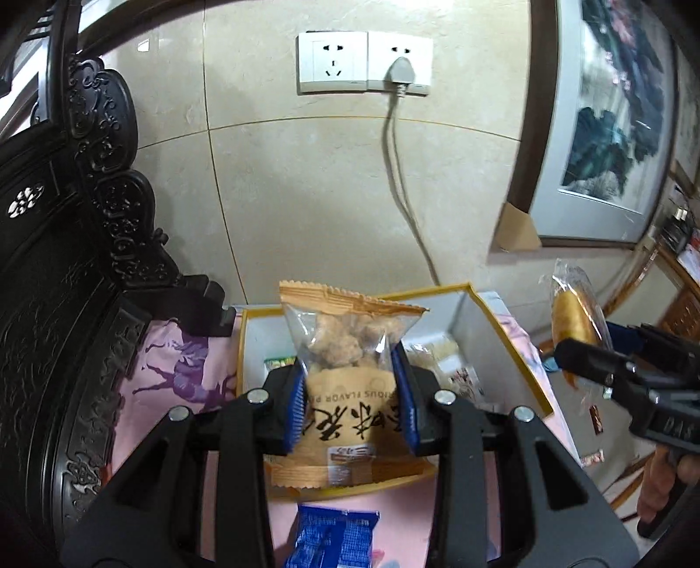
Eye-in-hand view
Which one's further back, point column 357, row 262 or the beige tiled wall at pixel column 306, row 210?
point column 357, row 262
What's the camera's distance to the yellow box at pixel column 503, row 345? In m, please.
0.298
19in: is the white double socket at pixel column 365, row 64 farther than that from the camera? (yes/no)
No
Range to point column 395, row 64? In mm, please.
249
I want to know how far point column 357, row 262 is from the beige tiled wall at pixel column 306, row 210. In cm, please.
13.0
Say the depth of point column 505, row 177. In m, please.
0.378
